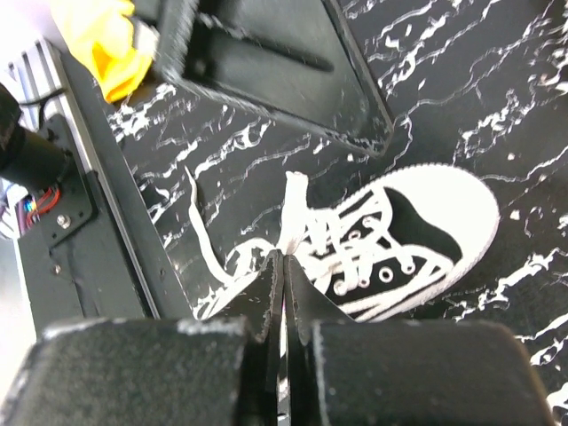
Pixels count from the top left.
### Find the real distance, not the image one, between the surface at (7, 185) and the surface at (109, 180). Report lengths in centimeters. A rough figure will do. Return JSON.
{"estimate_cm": 17}

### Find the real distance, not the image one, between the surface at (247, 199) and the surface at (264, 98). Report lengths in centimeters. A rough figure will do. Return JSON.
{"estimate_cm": 21}

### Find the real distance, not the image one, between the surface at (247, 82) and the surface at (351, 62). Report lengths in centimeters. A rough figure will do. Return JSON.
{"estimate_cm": 4}

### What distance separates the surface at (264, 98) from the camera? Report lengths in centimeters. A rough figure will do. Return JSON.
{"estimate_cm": 13}

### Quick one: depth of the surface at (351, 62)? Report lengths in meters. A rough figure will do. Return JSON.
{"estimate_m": 0.12}

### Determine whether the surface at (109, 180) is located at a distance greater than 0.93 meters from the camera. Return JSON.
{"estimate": false}

